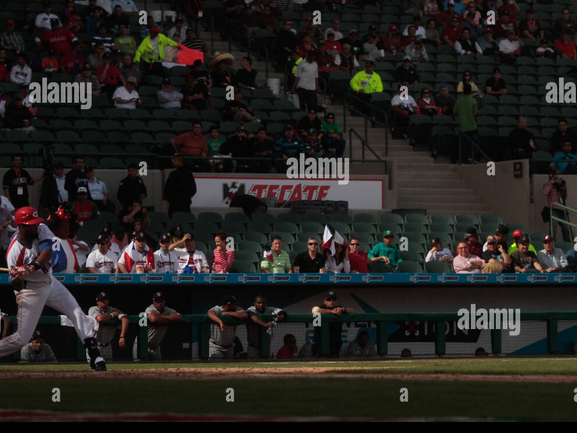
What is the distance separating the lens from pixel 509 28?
2726 cm

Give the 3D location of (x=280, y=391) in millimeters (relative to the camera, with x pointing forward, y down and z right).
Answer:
(9081, 1460, -67)

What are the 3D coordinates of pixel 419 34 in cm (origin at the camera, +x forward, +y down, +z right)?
(2667, -450, 324)

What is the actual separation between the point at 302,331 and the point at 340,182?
633 cm

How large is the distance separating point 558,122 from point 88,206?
11135mm

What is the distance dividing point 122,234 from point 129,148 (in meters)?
4.07

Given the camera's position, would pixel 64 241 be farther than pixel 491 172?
No

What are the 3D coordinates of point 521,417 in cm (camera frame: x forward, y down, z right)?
(725, 134, 156)

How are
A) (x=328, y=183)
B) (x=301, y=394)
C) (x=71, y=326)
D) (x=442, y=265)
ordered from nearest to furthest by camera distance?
(x=301, y=394)
(x=71, y=326)
(x=442, y=265)
(x=328, y=183)

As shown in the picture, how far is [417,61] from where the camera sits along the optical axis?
25.6 meters

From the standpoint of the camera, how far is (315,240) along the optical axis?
1629 cm

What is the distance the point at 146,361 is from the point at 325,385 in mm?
5296

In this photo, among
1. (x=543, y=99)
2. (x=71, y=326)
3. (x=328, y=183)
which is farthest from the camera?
(x=543, y=99)

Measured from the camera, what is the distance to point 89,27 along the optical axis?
23.1m

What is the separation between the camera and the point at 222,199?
20.0 metres

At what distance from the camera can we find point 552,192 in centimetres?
2099

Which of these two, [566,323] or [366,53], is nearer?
[566,323]

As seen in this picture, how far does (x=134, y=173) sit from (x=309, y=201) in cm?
339

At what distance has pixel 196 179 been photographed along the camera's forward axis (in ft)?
64.9

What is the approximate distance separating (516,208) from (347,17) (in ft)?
26.1

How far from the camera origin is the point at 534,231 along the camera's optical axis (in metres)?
21.5

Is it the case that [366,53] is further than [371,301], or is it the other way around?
[366,53]
